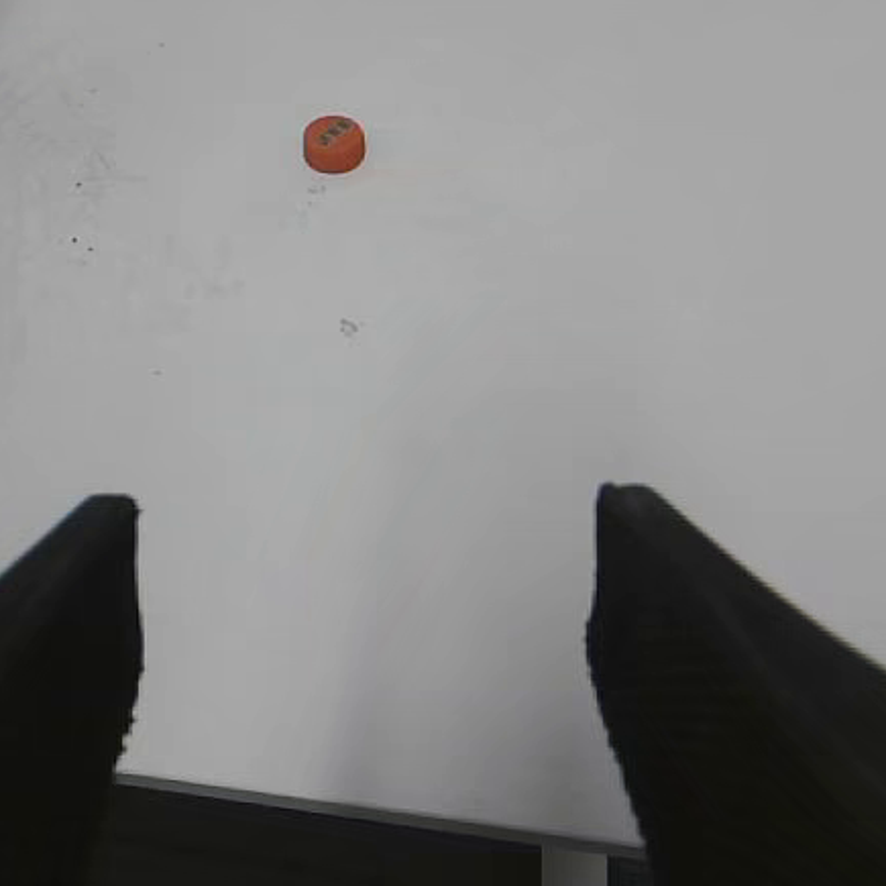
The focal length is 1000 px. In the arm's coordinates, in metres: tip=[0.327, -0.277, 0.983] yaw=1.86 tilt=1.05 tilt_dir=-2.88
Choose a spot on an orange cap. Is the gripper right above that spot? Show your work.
Orange cap: pixel (333, 137)
Going straight down, the gripper lands at: (333, 878)
Offset right in the image ≈ -0.002 m
Offset up in the image ≈ 0.309 m
Image right, in the arm's axes = (cos(yaw), sin(yaw)) = (cos(1.86), sin(1.86)) = (-0.285, 0.958)
Image up, in the arm's axes = (-sin(yaw), cos(yaw)) = (-0.958, -0.285)
Move = offset right · image right + offset up · image up = -0.002 · (-0.285, 0.958) + 0.309 · (-0.958, -0.285) = (-0.295, -0.090) m
New position = tip + move = (0.327, -0.277) + (-0.295, -0.090) = (0.032, -0.367) m
Length of the move = √((-0.295)² + (-0.090)²) = 0.308 m
Lined up (within 0.02 m)? 0.308 ≥ 0.02, so no
